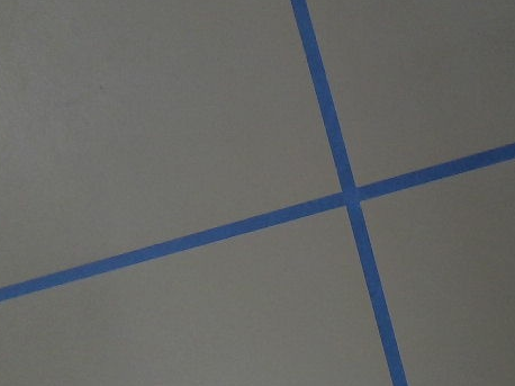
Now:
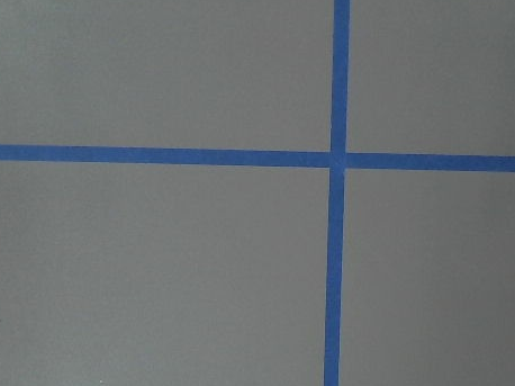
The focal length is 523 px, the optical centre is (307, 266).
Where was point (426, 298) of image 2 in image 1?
[469, 297]
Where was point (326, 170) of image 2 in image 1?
[343, 208]
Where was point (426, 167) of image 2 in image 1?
[433, 178]
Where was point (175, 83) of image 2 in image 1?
[194, 173]
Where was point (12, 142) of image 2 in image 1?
[77, 262]
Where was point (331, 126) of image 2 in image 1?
[336, 169]
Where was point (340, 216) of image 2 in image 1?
[367, 245]
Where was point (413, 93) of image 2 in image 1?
[401, 118]
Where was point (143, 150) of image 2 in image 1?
[183, 237]
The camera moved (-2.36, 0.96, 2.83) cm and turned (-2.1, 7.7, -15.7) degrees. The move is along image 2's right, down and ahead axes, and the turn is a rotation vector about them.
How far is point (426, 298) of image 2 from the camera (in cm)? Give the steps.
Match in image 1: (469, 297)
Lens distortion: small
Without the rotation = (469, 297) rotated by (2.1, -7.7, 15.7) degrees = (384, 309)
Disparity in x = 384 − 426 = -42 px
Pixels from centre = 384 − 307 = 77 px
Depth = (focal length × move right − pixels from centre × move ahead) ÷ disparity = (523 × (-2.36) − 77 × 2.83) ÷ (-42) = (-1234.28 − 217.91) ÷ (-42) = -1452.19 ÷ (-42) = 34.6 cm
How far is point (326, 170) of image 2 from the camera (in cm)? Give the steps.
Match in image 1: (343, 208)
Lens distortion: small
Without the rotation = (343, 208) rotated by (2.1, -7.7, 15.7) degrees = (291, 191)
Disparity in x = 291 − 326 = -35 px
Pixels from centre = 291 − 307 = -16 px
Depth = (focal length × move right − pixels from centre × move ahead) ÷ disparity = (523 × (-2.36) − (-16) × 2.83) ÷ (-35) = (-1234.28 − (-45.28)) ÷ (-35) = -1189 ÷ (-35) = 34.0 cm
